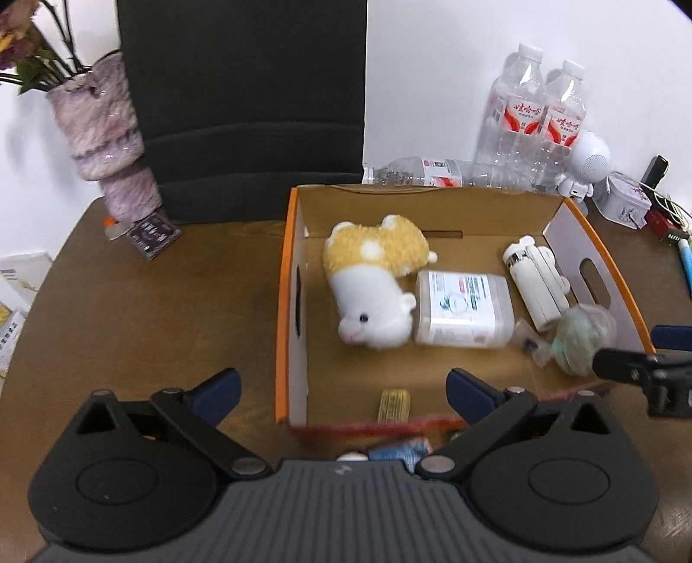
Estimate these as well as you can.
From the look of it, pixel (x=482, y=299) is 0.257 m from the camera.
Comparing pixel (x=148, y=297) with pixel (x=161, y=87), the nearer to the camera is pixel (x=161, y=87).
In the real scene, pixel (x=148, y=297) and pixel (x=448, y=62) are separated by 0.459 m, point to point.
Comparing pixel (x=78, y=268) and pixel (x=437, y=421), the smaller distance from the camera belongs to pixel (x=437, y=421).
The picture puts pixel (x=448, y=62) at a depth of 0.317 m.
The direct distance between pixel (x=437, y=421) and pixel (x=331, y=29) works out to 0.316 m.
